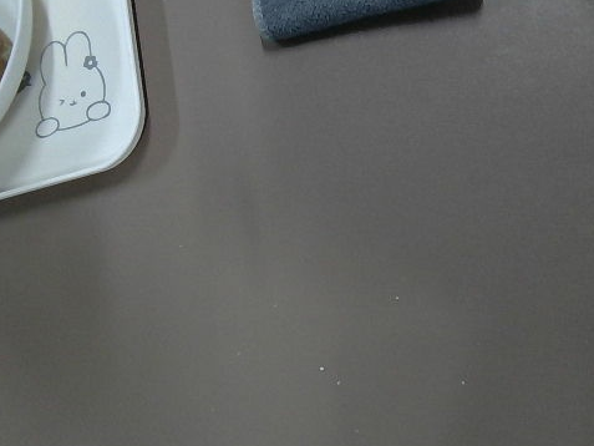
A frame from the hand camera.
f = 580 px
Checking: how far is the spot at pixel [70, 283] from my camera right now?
14.7 inches.
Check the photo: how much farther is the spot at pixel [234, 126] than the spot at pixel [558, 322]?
2.7 inches.
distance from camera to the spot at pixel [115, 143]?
14.2 inches.
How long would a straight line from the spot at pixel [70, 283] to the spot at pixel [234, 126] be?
5.8 inches.
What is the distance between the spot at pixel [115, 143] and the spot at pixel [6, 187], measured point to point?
3.6 inches.
